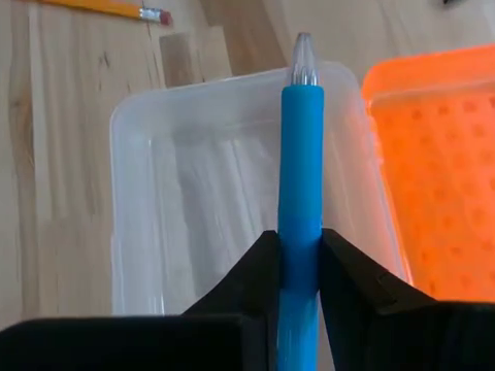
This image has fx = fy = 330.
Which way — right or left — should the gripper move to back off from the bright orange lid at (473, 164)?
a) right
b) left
b
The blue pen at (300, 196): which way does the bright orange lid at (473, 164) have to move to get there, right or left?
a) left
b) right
a
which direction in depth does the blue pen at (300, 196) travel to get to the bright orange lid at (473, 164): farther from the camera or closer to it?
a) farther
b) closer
a
